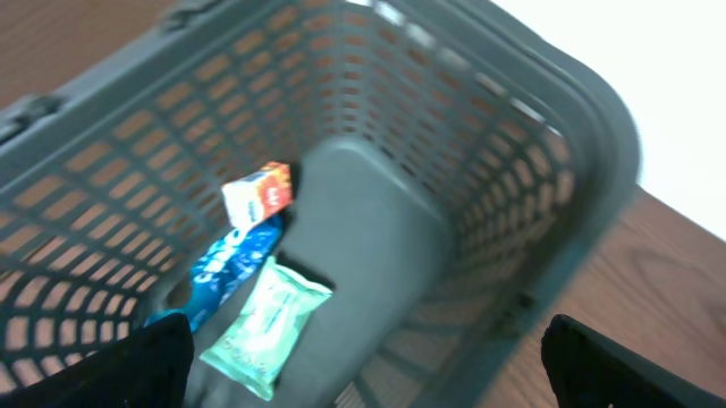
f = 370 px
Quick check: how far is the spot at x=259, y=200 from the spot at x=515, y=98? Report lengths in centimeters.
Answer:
27.1 centimeters
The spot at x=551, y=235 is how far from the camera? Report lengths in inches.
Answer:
8.9 inches
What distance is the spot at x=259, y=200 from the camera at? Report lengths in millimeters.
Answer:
401 millimeters
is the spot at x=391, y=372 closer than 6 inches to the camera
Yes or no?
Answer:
No
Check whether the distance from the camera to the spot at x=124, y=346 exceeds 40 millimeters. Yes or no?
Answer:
Yes
